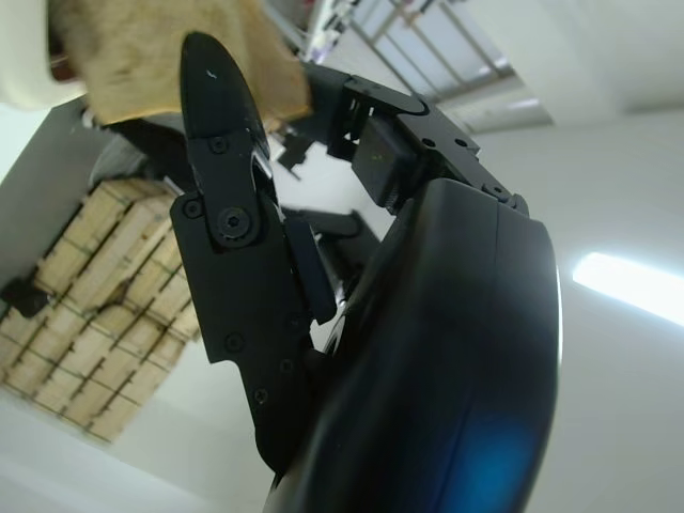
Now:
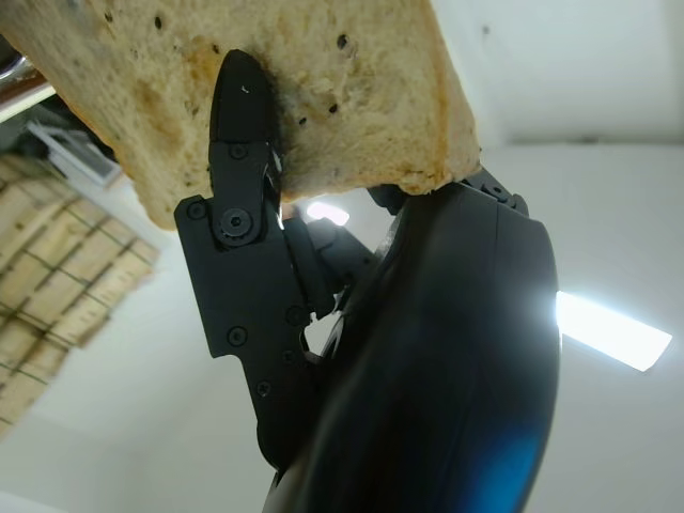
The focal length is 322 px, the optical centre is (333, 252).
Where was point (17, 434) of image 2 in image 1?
[144, 415]
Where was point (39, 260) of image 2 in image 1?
[161, 265]
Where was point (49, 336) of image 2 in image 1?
[170, 330]
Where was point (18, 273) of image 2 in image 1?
[145, 276]
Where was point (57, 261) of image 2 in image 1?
[175, 266]
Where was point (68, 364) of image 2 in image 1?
[184, 355]
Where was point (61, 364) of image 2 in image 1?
[179, 355]
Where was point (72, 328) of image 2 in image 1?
[187, 324]
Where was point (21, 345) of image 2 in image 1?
[149, 338]
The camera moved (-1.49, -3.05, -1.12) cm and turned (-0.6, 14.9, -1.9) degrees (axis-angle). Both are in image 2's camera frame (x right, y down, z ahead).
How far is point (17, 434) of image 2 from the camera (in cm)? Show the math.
In image 1: (144, 415)
Lens distortion: too large to triangulate
Estimated depth ≈ 266.9 cm
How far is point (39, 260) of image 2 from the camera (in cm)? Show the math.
In image 1: (161, 265)
Lens distortion: small
Corrected for the turn = (161, 265) rotated by (0.6, -14.9, 1.9) degrees = (32, 255)
Disparity in x = 32 - 39 = -7 px, too small to triangulate
Estimated depth ≈ 251.1 cm
